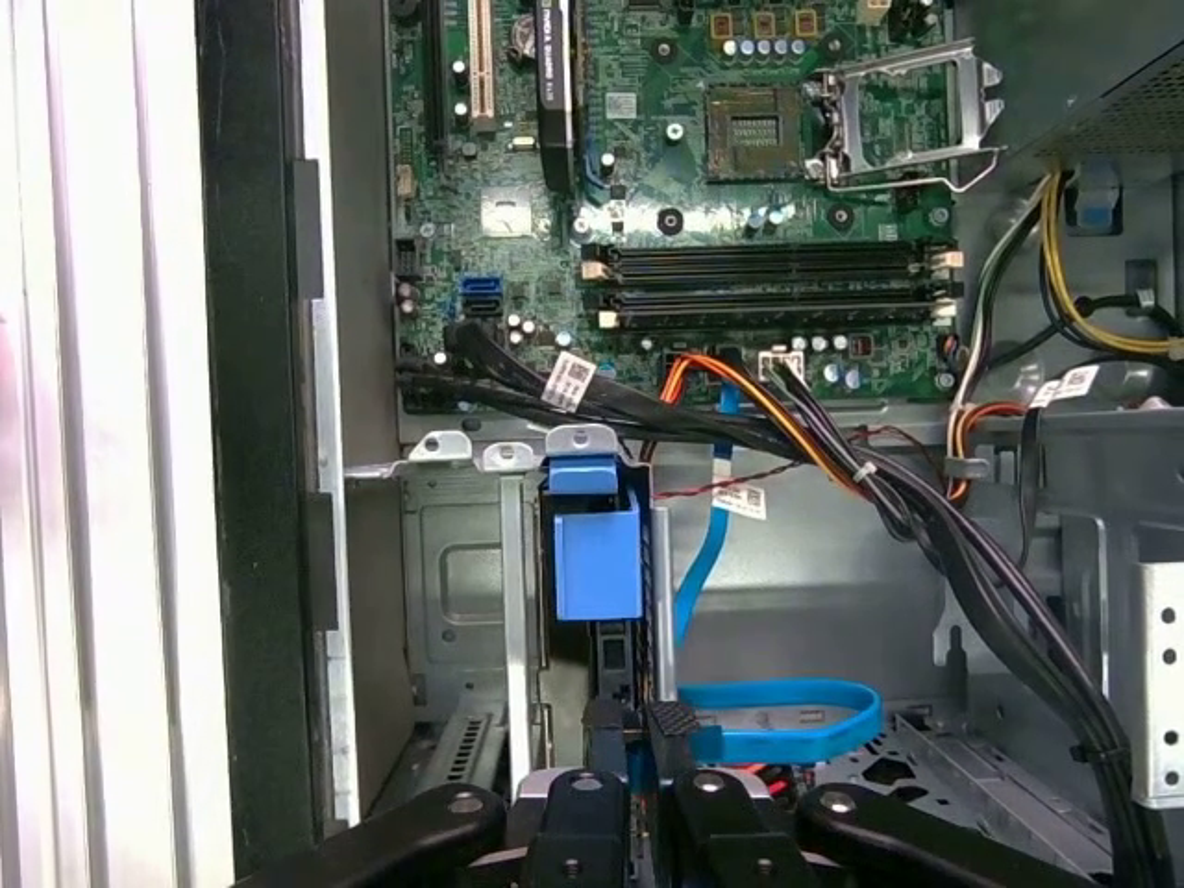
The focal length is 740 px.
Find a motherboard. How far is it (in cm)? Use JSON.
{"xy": [615, 195], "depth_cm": 32.1}
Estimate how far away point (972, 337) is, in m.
0.320
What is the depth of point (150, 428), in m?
0.163
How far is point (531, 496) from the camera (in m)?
0.189
